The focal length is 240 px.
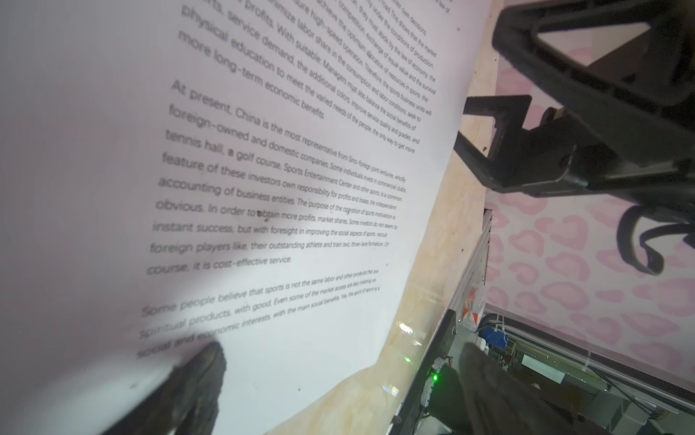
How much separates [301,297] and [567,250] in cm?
55.2

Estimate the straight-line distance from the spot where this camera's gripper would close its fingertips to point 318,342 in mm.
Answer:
49

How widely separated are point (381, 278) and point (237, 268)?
11.4cm

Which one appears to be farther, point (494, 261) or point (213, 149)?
point (494, 261)

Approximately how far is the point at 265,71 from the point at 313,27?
1.08 inches

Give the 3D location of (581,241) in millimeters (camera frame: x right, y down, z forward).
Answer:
(427, 40, 426)

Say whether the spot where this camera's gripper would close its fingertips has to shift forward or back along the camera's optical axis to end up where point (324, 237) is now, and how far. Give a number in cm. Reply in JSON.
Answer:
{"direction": "forward", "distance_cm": 2.8}

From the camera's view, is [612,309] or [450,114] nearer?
[450,114]

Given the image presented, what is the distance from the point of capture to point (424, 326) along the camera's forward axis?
0.292 meters

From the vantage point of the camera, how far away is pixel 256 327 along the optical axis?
10.3cm

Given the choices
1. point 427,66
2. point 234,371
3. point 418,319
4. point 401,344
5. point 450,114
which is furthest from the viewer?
point 418,319

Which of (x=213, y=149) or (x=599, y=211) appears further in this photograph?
(x=599, y=211)

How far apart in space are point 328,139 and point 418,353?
28.7cm

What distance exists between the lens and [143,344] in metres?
0.073

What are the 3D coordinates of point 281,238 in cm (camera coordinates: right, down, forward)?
(-2.4, 0.8, 10.2)

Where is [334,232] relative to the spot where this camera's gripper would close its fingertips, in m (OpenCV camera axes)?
(-0.001, -0.043, 0.033)

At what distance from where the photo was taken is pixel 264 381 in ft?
0.376

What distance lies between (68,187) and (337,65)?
0.307ft

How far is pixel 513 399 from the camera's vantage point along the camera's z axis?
0.214ft

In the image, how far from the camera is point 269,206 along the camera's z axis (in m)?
0.094

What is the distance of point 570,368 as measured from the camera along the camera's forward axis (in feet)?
1.793

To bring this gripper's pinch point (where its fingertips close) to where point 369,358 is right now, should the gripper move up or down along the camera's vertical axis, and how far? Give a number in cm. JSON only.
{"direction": "down", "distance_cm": 5.6}

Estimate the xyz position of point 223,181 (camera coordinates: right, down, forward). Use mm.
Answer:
(-37, -11, 79)

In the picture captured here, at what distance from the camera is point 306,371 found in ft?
0.450

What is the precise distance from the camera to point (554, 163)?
0.147m

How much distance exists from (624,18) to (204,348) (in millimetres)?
190

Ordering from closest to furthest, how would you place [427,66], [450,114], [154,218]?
[154,218] < [427,66] < [450,114]
